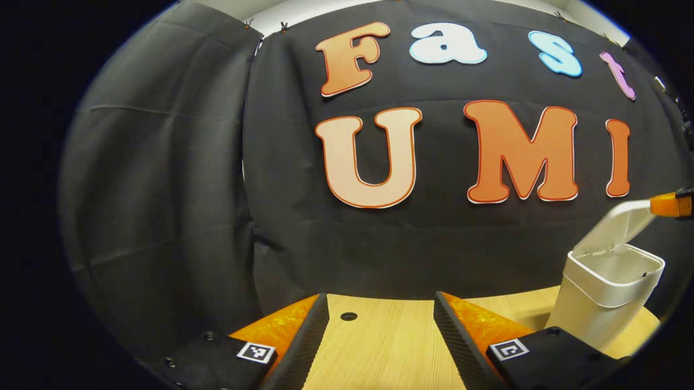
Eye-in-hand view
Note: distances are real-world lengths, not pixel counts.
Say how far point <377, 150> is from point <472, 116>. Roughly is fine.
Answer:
29 cm
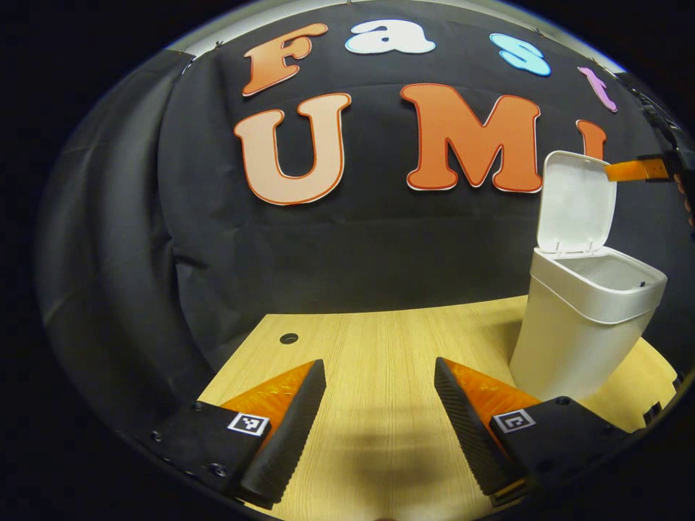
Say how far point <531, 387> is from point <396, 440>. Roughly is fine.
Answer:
25 cm
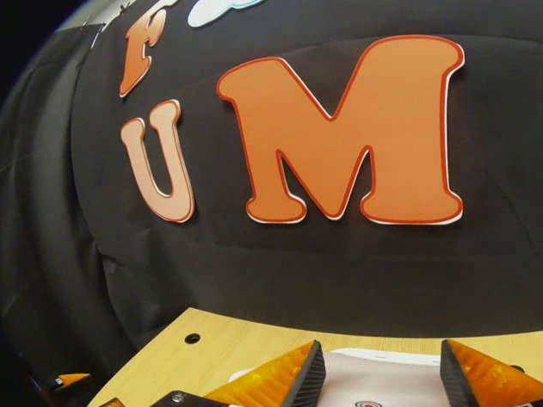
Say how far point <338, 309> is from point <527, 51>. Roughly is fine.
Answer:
60 cm
